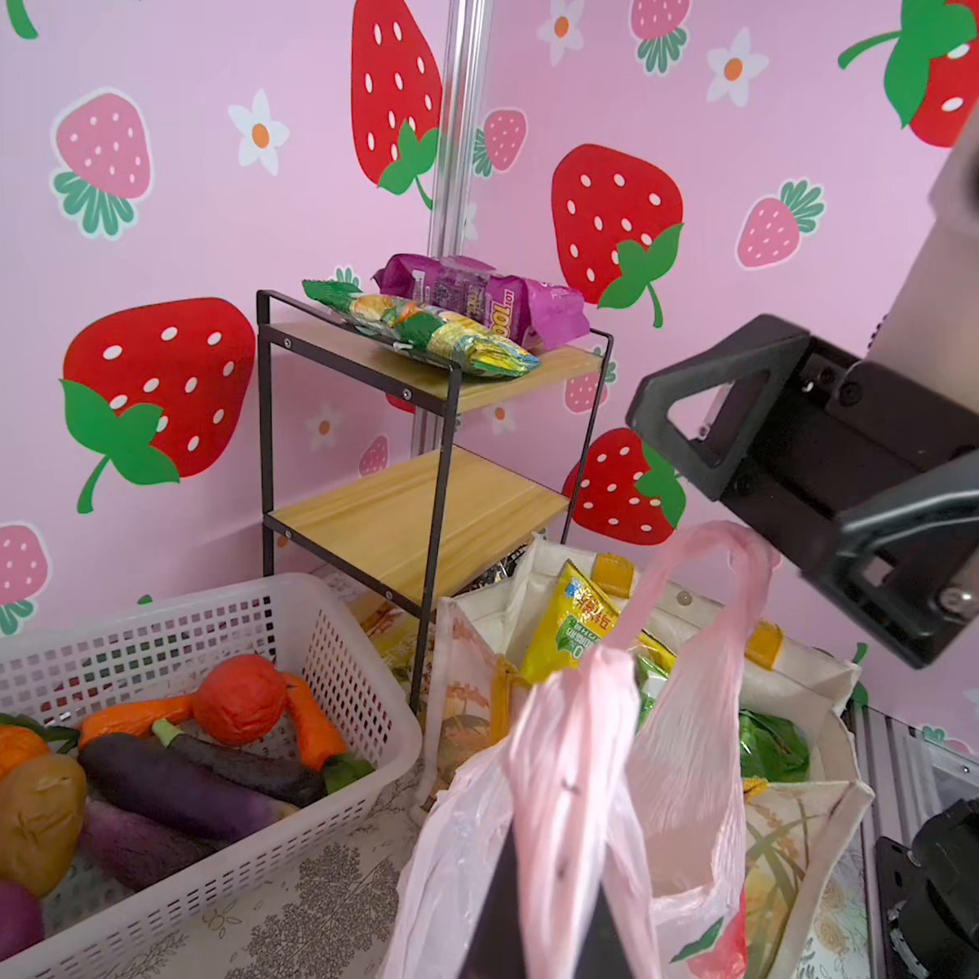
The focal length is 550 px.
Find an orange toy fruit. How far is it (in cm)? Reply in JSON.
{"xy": [241, 698], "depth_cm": 48.1}
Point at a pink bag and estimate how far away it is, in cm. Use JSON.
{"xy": [573, 763], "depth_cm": 8.4}
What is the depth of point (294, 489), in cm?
70.3
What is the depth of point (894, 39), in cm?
51.7
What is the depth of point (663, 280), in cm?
67.9
